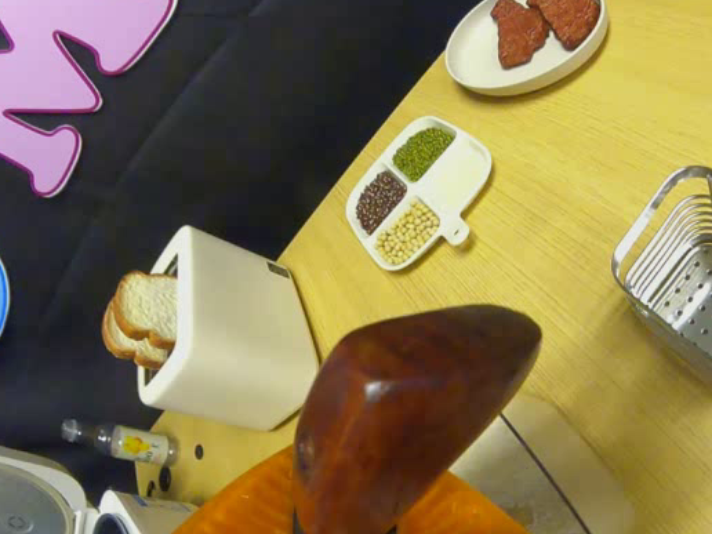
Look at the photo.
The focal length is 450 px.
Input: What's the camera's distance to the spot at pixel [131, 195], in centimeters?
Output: 55.7 cm
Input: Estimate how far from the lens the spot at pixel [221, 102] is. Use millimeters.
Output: 547 mm
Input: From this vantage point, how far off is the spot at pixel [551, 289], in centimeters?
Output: 30.1 cm
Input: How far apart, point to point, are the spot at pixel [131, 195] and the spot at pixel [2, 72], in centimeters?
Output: 28.8 cm
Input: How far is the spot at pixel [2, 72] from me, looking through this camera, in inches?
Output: 15.2 in
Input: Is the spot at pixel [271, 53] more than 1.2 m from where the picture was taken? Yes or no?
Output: No
